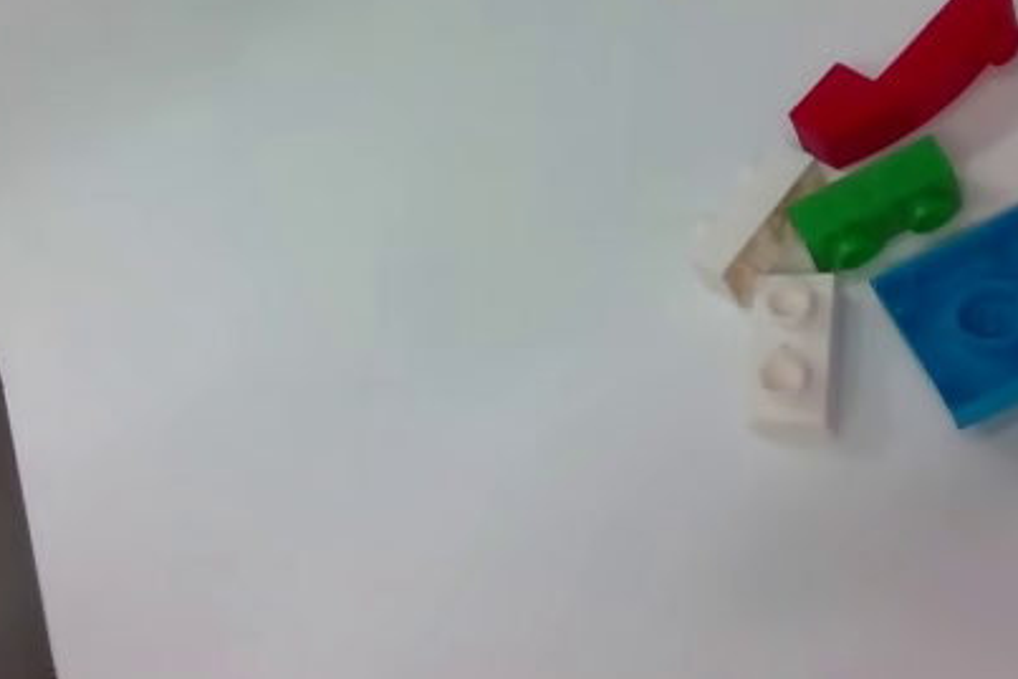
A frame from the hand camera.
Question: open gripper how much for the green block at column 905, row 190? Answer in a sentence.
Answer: The width across the green block at column 905, row 190 works out to 1.5 centimetres.

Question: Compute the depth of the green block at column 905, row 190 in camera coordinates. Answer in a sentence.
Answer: The distance between the lens and the green block at column 905, row 190 is 30.6 centimetres.

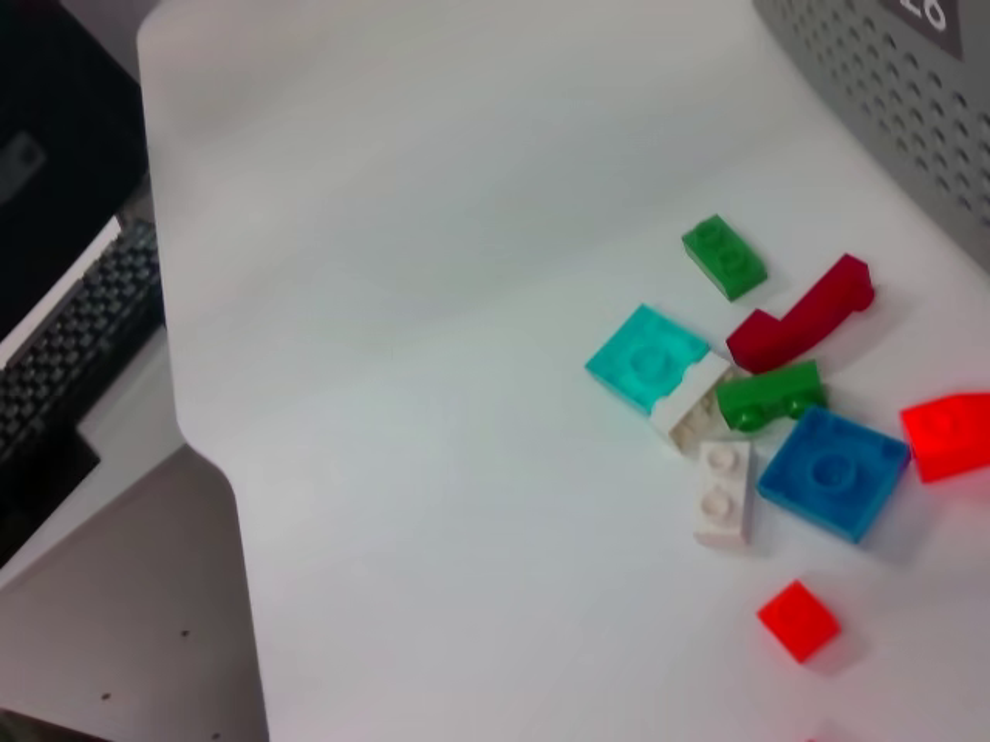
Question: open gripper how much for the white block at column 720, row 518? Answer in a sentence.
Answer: The width across the white block at column 720, row 518 works out to 1.5 centimetres.

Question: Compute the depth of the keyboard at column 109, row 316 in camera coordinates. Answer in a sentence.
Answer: The distance between the lens and the keyboard at column 109, row 316 is 83.2 centimetres.

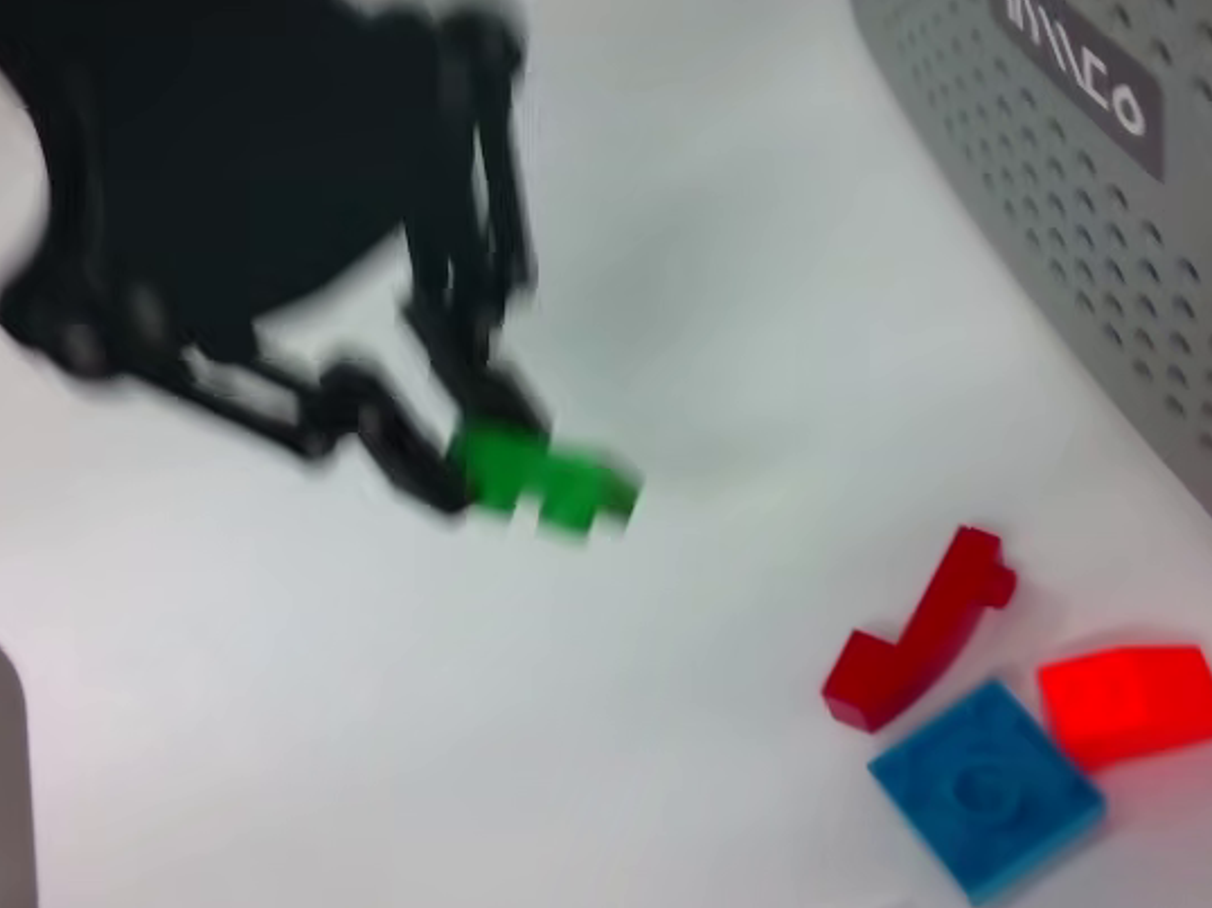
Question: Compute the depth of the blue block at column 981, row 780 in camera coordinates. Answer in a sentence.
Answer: The distance between the lens and the blue block at column 981, row 780 is 26.3 centimetres.

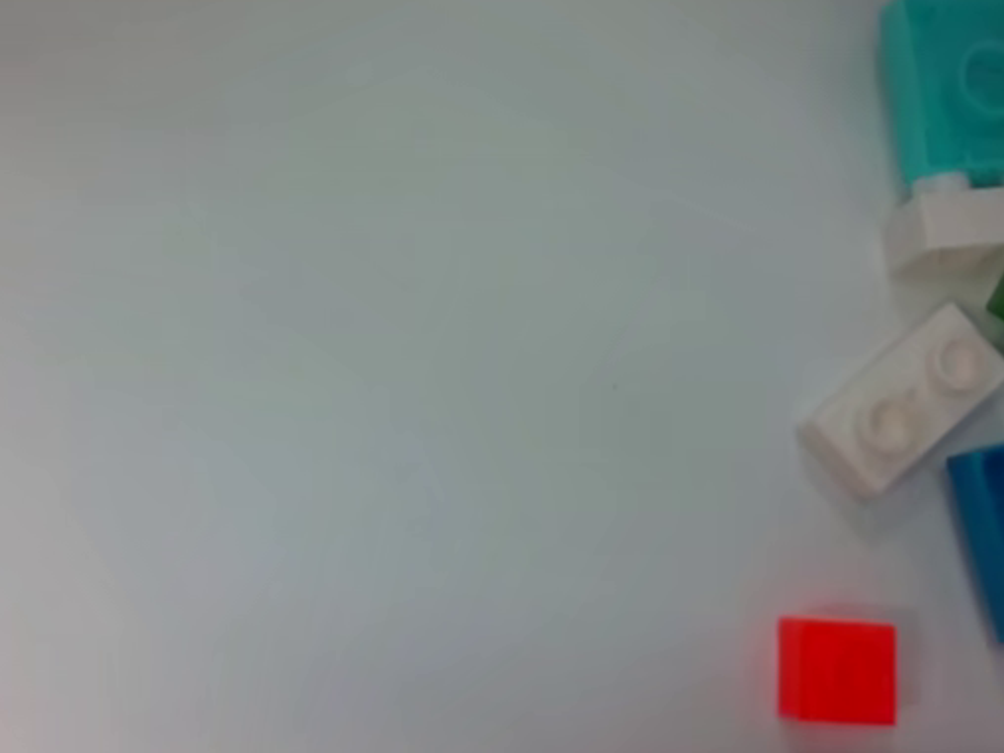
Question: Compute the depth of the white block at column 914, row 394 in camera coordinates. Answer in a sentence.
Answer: The distance between the lens and the white block at column 914, row 394 is 19.7 centimetres.

